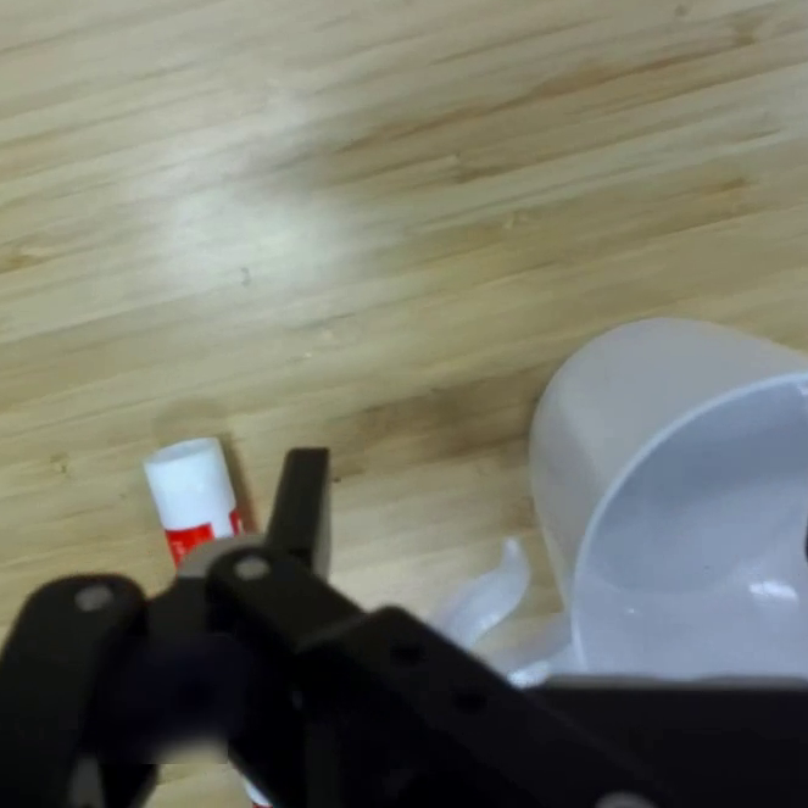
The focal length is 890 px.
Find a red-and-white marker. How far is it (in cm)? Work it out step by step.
Location: (184, 468)
Edges: (159, 510), (232, 486)
Size in pixels = sqrt((232 - 159)**2 + (510 - 486)**2) = 77 px
Real size ~ 1.8 cm
Distance from the camera = focal length * real size / size in pixels = 890 * 1.8 / 77 = 20.8 cm
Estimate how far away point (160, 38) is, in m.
0.20
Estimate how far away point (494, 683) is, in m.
0.09
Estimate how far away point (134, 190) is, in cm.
21.3
